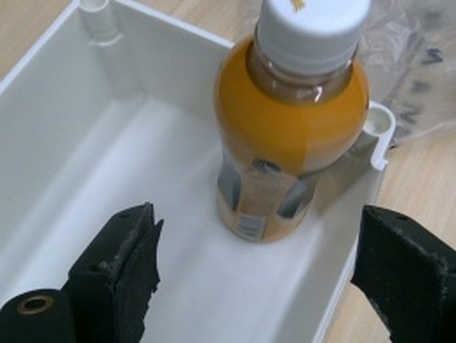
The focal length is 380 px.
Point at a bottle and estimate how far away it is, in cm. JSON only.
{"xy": [293, 82], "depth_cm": 11.5}
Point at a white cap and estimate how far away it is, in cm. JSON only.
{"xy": [310, 30], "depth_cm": 9.8}
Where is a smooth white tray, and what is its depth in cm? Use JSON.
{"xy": [87, 141], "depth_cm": 27.1}
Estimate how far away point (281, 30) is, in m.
0.101
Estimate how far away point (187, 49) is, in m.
0.220
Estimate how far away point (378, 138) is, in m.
0.185
